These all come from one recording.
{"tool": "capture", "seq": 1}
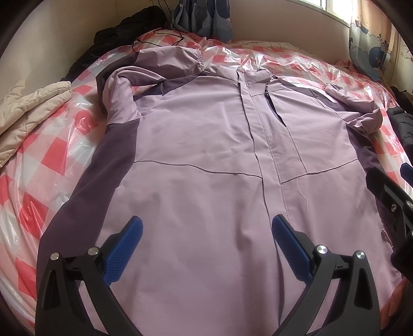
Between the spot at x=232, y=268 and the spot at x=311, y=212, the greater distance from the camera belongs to the spot at x=311, y=212.
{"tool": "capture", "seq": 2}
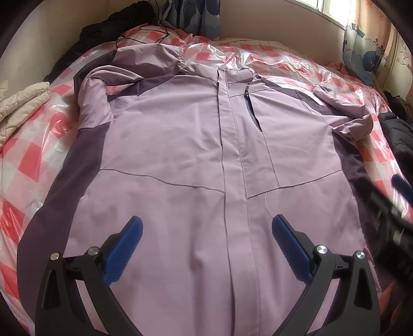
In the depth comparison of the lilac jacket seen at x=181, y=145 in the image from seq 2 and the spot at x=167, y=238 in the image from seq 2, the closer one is the spot at x=167, y=238 in the image from seq 2.
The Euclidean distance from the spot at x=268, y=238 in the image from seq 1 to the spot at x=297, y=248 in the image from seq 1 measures 2.9 inches.
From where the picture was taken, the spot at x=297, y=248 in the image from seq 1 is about 2.7 inches away.
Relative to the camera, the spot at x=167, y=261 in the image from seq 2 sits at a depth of 5.0 inches.
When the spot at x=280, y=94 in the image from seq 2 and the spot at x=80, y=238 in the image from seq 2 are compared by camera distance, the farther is the spot at x=280, y=94 in the image from seq 2.
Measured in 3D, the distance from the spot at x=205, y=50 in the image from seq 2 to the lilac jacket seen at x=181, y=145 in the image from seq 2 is 20.1 inches.
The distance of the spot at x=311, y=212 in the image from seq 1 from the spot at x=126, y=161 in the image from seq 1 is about 10.1 inches.
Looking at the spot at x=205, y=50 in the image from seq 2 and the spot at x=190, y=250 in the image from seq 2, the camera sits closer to the spot at x=190, y=250 in the image from seq 2.
